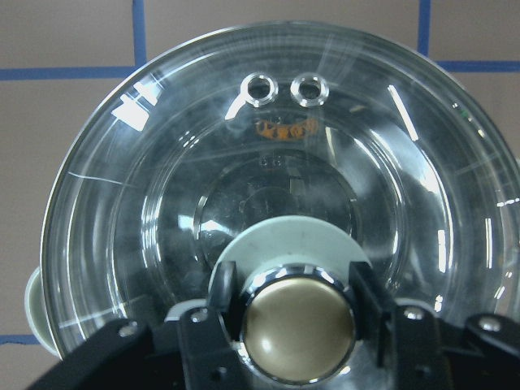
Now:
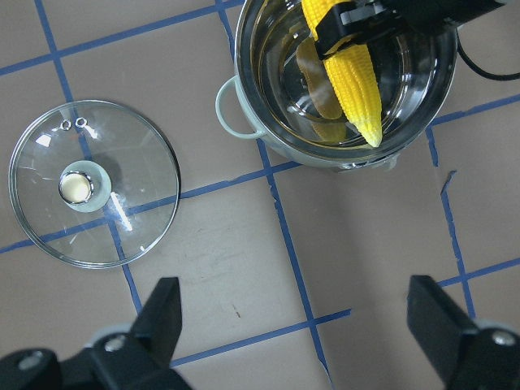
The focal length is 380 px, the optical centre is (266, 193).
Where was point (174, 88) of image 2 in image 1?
[24, 174]
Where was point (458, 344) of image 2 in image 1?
on the gripper
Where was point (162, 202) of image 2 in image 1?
out of view
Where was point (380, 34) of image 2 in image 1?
moved
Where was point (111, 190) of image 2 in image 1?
out of view
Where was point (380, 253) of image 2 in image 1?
out of view
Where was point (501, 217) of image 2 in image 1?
out of view
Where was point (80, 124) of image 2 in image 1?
out of view
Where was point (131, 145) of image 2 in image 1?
out of view
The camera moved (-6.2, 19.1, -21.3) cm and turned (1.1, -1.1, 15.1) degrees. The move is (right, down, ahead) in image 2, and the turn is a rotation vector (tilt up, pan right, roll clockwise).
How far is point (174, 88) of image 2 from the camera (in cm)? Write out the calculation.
In image 1: (24, 174)
Lens distortion: small
Without the rotation = (24, 174) rotated by (-1.1, 1.1, -15.1) degrees = (38, 243)
Disparity in y = 243 − 88 = 155 px
Pixels from centre = 243 − 193 = 50 px
Depth = (focal length × move down − pixels from centre × move ahead) ÷ disparity = (380 × 19.1 − 50 × (-21.3)) ÷ 155 = (7258 − (-1065)) ÷ 155 = 8323 ÷ 155 = 53.7 cm
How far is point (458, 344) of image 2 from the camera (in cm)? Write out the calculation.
In image 1: it moves with the camera, so can't triangulate
Depth ≈ 10.8 cm
